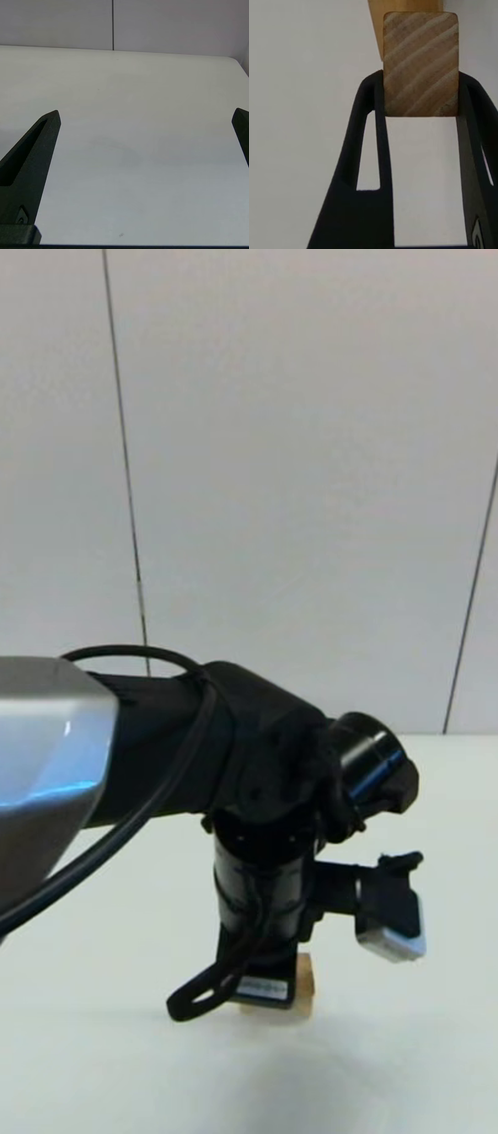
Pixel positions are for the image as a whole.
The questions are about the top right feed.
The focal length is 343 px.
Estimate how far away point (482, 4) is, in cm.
17.6
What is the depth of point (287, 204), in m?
0.396
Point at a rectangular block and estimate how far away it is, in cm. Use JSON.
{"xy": [420, 61], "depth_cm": 11.0}
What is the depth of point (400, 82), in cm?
11.1
